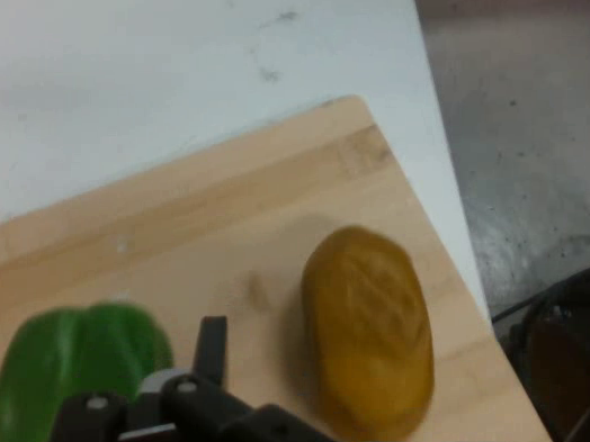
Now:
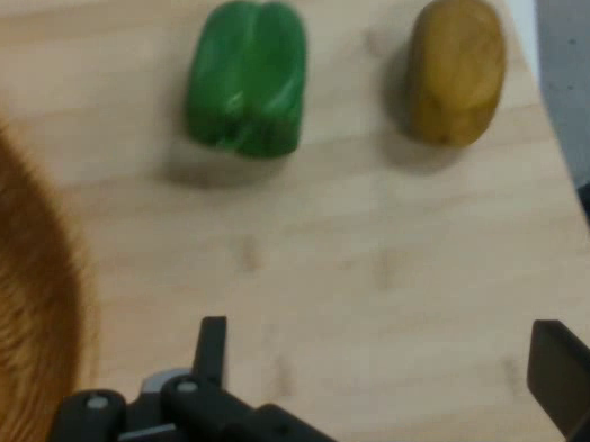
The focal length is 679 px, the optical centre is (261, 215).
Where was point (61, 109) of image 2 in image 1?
out of view
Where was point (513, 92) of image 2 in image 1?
[452, 327]
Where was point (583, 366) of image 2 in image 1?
on the gripper
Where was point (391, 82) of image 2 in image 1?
[291, 345]
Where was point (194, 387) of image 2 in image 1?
on the gripper
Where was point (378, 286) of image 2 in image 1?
out of view
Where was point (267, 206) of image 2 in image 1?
out of view
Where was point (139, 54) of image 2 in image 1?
out of view
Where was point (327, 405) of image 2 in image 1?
out of view
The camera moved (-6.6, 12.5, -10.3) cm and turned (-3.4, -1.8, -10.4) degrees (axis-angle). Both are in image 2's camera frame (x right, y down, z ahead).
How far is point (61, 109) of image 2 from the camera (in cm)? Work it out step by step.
Same point in image 1: out of view, so can't triangulate
Estimated depth ≈ 40.2 cm
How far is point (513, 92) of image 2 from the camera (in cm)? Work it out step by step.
Same point in image 1: (452, 327)
Lens distortion: small
Corrected for the turn = (452, 327) rotated by (3.4, 1.8, 10.4) degrees = (453, 321)
Disparity in y = 321 - 92 = 229 px
Pixels from centre = 321 - 215 = 106 px
Depth = (focal length * move down - pixels from centre * move ahead) / disparity = (679 * 12.5 - 106 * (-10.3)) / 229 = (8487.5 - (-1091.8)) / 229 = 9579.3 / 229 = 41.8 cm
